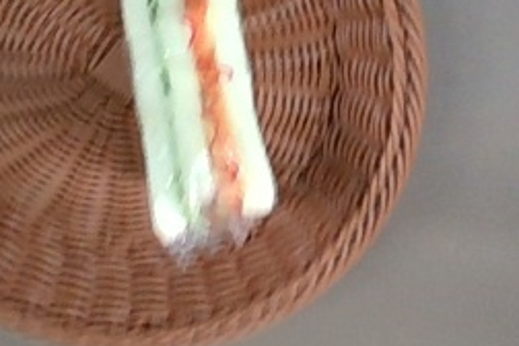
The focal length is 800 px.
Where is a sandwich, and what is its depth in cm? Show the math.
Position in the image: (192, 79)
Edges: (134, 95), (249, 72)
Size in pixels = √((249 − 134)² + (95 − 72)²) = 117 px
Real size ≈ 4.9 cm
Distance from the camera = focal length × real size / size in pixels = 800 × 4.9 / 117 = 33.5 cm
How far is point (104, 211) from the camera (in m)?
0.446
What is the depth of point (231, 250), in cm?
43.6
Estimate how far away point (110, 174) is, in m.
0.438
